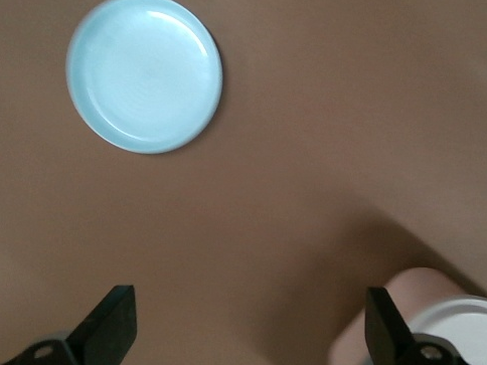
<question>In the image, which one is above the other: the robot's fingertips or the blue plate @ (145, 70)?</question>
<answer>the blue plate @ (145, 70)</answer>
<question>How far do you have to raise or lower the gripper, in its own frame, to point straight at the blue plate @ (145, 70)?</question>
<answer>up 14.4 cm</answer>
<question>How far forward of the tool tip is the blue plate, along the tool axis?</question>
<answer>32.3 cm</answer>
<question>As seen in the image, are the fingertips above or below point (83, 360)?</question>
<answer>above</answer>
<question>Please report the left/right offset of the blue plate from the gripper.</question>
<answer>left 14.8 cm</answer>
